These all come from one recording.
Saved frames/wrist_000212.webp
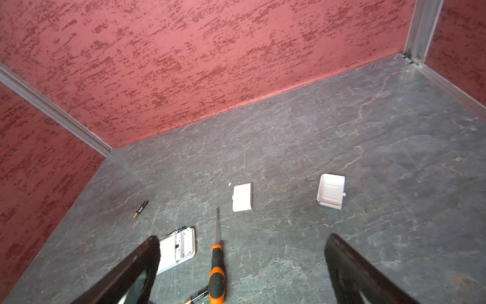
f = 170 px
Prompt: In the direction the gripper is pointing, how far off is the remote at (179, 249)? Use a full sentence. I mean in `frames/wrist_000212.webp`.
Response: Measured along the approach axis, the fingertips are short of the remote at (179, 249) by 6.0 inches.

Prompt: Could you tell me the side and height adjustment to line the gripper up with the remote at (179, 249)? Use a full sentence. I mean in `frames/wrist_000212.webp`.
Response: To line the gripper up with the remote at (179, 249), it should move 4.6 inches left and 9.0 inches down.

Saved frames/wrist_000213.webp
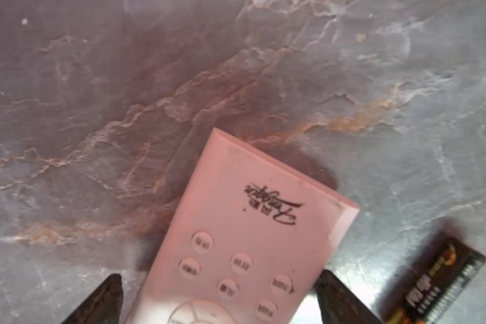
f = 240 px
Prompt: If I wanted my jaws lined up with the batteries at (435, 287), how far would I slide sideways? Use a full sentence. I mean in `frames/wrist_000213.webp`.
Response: The left-right offset of the batteries at (435, 287) with respect to the end effector is 3.1 inches right.

